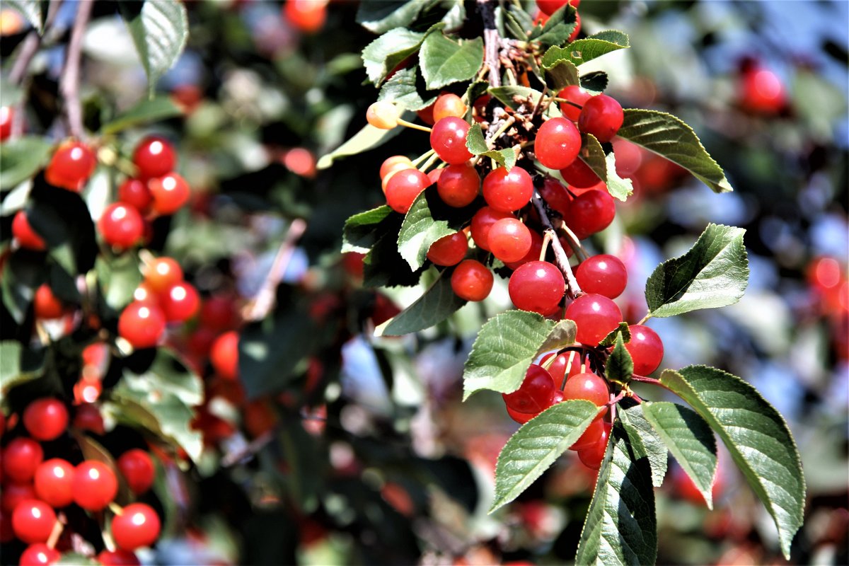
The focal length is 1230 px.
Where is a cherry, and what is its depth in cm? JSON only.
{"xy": [593, 318], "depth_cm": 33.3}
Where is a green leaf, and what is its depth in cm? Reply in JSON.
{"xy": [748, 441], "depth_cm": 31.7}
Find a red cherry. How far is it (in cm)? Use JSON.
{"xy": [536, 286], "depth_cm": 34.2}
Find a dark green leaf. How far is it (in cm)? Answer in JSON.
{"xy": [673, 144], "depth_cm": 36.4}
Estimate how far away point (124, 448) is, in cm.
48.0
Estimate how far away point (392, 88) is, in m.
0.387
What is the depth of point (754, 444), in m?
0.317
